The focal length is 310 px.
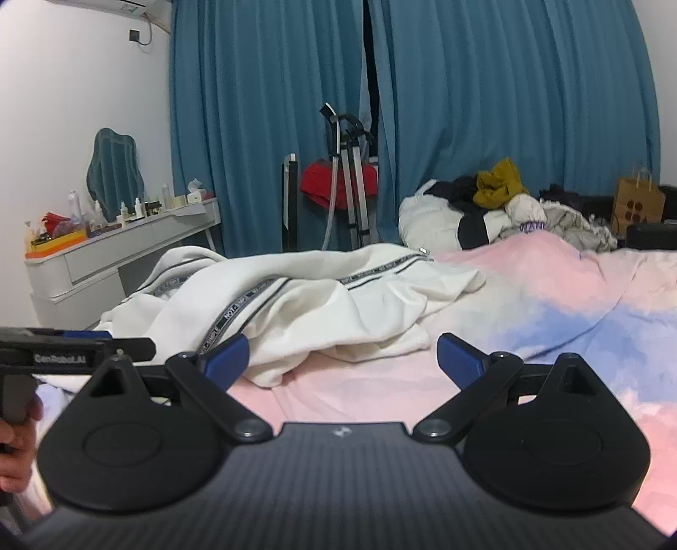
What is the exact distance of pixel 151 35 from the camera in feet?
4.951

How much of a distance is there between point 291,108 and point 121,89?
119.2 cm

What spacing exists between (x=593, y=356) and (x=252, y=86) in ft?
6.652

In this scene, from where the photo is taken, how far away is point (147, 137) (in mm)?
1714

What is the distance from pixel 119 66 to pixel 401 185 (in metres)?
2.008

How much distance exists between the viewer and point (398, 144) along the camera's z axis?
155.7cm

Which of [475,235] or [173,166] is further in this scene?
[173,166]

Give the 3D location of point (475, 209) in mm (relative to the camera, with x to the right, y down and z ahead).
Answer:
(533, -240, 1216)

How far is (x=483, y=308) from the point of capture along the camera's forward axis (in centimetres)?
47.2

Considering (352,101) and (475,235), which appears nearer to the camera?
(475,235)

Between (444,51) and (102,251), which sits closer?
(102,251)

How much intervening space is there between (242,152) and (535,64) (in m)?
1.810

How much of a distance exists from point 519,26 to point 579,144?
734mm

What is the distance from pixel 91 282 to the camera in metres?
0.982

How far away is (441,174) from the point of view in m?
1.571

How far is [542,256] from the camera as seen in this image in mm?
539

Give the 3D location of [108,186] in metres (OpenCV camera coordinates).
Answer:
(-1.394, -0.472, 1.419)

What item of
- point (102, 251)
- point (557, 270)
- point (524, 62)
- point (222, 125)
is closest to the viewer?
point (557, 270)

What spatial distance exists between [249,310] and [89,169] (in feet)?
5.908

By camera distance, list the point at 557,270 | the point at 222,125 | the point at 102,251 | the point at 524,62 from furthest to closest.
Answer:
the point at 222,125
the point at 524,62
the point at 102,251
the point at 557,270

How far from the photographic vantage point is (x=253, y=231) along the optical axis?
196.8cm

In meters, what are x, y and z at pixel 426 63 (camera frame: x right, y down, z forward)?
(0.419, -1.063, 1.363)

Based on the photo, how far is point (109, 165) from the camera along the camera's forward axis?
1.401m
